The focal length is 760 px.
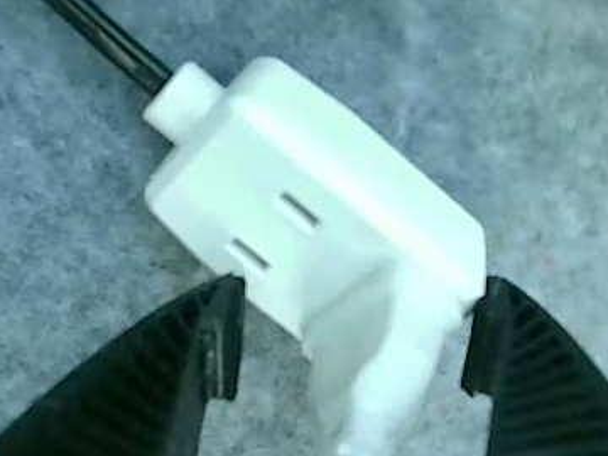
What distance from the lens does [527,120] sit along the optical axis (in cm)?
9.0

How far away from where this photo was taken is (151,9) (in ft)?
0.28

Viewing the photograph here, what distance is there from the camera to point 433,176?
0.09 meters

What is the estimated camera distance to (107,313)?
10.4 centimetres

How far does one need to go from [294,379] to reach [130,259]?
29mm

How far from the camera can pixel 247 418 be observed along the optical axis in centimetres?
11.3

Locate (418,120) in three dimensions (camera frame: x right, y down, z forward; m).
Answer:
(0.014, -0.013, 0.090)

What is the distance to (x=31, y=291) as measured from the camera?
0.10 meters

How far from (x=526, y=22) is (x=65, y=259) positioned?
2.54 inches

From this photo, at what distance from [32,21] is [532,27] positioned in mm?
57

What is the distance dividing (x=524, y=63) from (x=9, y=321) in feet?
0.25

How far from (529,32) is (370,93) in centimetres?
1.9

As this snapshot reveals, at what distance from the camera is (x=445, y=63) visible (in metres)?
0.09

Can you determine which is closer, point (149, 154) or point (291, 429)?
point (149, 154)

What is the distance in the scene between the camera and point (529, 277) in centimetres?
10.1

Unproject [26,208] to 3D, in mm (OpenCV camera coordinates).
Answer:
(-35, -2, 97)

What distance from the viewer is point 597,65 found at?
87mm

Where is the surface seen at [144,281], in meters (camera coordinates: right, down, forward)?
(-0.021, 0.007, 0.102)
